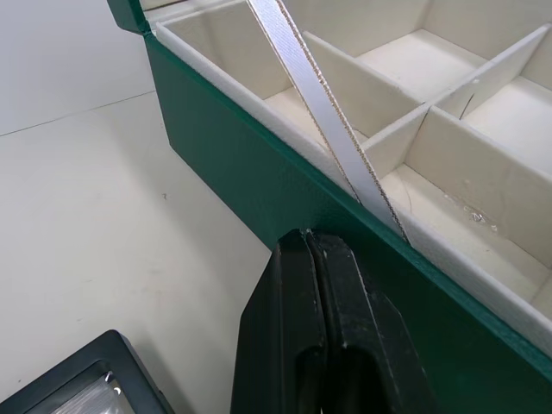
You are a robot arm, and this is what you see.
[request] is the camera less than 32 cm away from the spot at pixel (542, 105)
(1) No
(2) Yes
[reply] 2
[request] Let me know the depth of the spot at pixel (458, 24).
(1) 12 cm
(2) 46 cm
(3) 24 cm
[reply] 3
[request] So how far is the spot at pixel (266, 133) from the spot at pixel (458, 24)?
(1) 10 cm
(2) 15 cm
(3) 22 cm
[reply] 3
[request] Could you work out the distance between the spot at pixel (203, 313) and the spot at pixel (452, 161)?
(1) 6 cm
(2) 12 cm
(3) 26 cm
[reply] 2
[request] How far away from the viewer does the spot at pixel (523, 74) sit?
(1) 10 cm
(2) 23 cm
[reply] 2
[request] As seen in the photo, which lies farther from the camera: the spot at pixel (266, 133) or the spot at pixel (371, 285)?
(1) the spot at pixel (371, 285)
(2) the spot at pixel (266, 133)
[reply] 2
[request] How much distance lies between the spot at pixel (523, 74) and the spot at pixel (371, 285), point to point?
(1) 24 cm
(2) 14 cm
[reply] 1
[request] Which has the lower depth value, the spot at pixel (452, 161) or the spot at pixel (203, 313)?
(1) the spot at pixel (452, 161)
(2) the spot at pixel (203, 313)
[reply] 2
